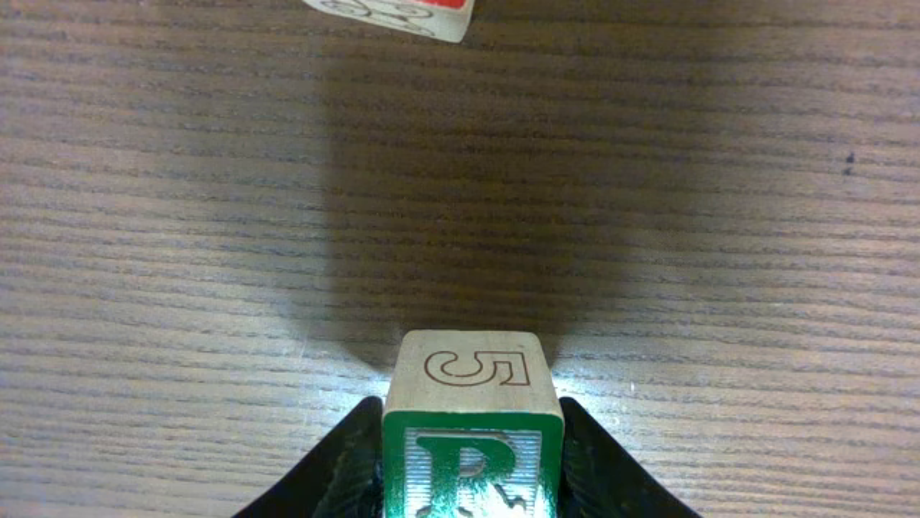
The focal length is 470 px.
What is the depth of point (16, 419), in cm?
11.0
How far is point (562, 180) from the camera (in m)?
0.093
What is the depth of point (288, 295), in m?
0.101
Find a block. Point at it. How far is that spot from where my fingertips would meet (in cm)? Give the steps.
Where the fingertips would meet: pixel (458, 425), depth ≈ 9.5 cm
Block: pixel (475, 422), depth ≈ 7.4 cm
Ahead = object depth - fingertip depth = 7.4 - 9.5 = -2.1 cm
Right of the fingertips ≈ 0.3 cm
Down from the fingertips ≈ -0.8 cm
Total distance = √(ahead² + right² + down²) = √((-2.1)² + 0.3² + (-0.8)²) = 2.3 cm
